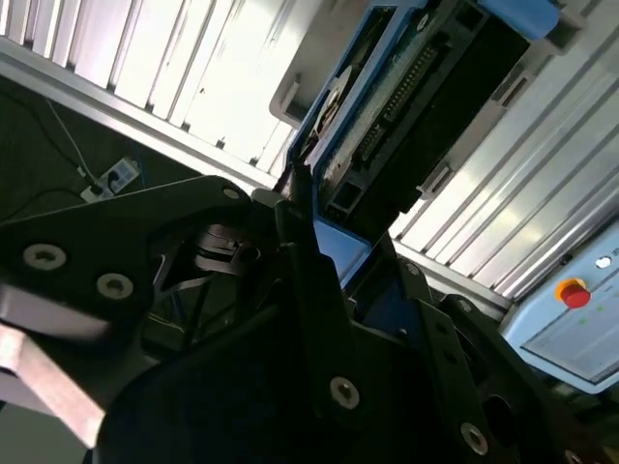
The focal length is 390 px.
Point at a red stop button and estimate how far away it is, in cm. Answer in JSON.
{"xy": [572, 293], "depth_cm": 45.7}
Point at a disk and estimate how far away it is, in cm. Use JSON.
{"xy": [407, 105], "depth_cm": 10.2}
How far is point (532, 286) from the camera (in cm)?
51.0
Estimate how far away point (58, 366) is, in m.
0.059
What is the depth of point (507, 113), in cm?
39.5
